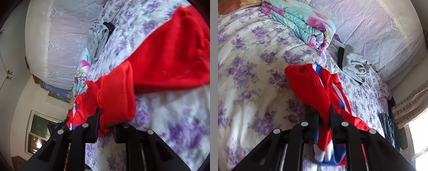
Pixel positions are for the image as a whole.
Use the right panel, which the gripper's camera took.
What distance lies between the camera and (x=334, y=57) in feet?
1.79

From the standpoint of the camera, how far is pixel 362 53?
2.434 ft

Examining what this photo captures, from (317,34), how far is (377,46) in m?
0.63

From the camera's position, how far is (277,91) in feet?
0.53

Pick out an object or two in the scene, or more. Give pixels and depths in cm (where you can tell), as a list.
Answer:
- red track pants (310, 88): 13.1 cm
- purple-flowered bedspread (245, 70)
- pale headboard cover (375, 25): 56.0 cm
- rolled turquoise floral quilt (301, 23): 31.6 cm
- brown pillow (237, 0)

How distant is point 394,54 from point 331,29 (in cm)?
71.9

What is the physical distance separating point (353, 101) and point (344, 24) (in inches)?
24.82

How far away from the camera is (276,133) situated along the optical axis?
62 mm

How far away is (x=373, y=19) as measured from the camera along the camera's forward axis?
20.69 inches

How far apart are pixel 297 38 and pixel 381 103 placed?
0.99 meters

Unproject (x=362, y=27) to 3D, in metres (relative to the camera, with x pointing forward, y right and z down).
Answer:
(0.603, 0.338, -0.506)

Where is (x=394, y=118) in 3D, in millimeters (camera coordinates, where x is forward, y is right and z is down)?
(706, 791, 369)

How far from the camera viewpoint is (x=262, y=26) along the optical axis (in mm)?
211

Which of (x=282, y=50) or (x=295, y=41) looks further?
(x=295, y=41)

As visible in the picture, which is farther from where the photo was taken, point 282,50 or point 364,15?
point 364,15

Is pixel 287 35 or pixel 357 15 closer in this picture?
pixel 287 35

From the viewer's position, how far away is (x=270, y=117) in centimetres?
12.4

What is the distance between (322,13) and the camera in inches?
22.03
